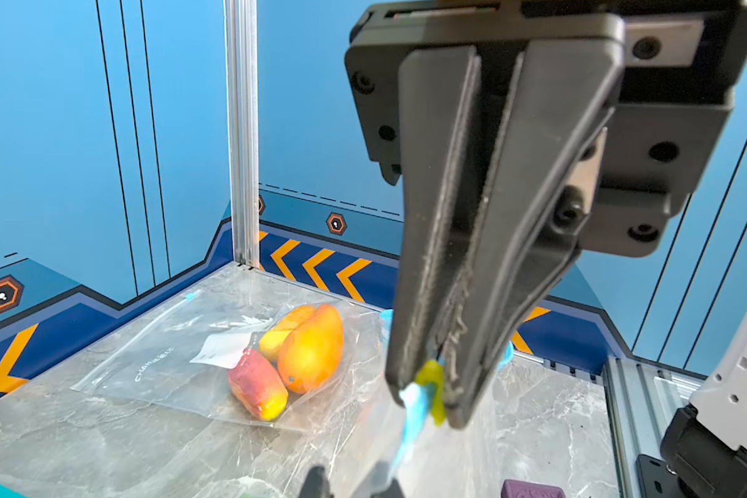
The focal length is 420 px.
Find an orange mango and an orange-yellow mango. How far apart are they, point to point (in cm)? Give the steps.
Orange mango: at (309, 357), depth ≈ 54.4 cm
Orange-yellow mango: at (271, 341), depth ≈ 59.7 cm
Difference across the image ≈ 5.9 cm
Depth difference = 59.7 - 54.4 = 5.3 cm
Straight-line distance = √(difference across the image² + depth difference²) = √(5.9² + 5.3²) = 7.9 cm
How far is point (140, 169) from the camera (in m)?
0.68
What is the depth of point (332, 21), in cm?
72.8
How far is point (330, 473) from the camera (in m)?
0.47
